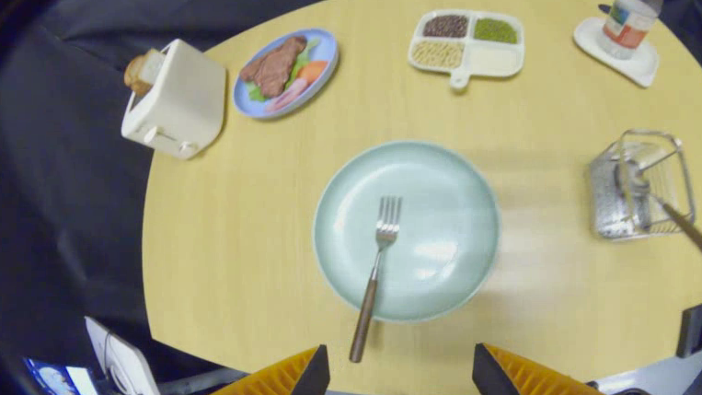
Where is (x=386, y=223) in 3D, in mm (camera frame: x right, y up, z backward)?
(39, -32, -321)

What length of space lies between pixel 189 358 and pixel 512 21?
1637mm

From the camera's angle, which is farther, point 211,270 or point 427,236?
point 211,270

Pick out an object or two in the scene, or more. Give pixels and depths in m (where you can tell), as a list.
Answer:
- plate [445, 206]: 0.301 m
- tabletop [546, 289]: 0.240 m
- white divided tray [466, 46]: 0.340 m
- wire cutlery holder [640, 185]
- bottle [631, 11]
- spoon [671, 211]

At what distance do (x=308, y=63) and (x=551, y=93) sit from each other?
36.7cm

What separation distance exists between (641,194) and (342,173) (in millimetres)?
350

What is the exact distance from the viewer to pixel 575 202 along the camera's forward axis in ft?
0.82

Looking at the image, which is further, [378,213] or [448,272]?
[378,213]

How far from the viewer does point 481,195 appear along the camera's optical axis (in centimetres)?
28.1

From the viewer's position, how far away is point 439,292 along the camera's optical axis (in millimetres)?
278

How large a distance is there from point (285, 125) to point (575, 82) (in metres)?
0.42

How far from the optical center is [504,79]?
0.32m

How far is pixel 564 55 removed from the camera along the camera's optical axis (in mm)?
292

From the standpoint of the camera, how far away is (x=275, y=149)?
430mm

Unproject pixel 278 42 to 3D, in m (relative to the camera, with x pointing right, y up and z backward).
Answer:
(-0.152, 0.333, -0.474)

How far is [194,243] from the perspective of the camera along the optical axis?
46.2 cm

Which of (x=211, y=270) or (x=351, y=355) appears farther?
(x=211, y=270)

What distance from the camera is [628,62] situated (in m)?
0.24
